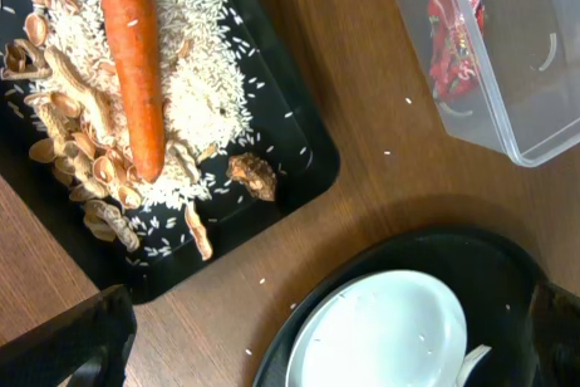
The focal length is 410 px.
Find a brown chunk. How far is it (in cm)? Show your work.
Pixel: (251, 172)
Opposite edges: (231, 157), (274, 190)
Size in the image = sqrt((274 - 231)**2 + (190 - 157)**2) = 54 px
True size ~ 4.1 cm
Distance = focal length * true size / size in the image = 410 * 4.1 / 54 = 31.1 cm
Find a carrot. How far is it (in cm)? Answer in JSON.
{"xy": [128, 3], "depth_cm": 24.9}
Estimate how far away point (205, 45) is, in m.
0.29
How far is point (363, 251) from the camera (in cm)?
36.7
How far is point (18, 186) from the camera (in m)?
0.24
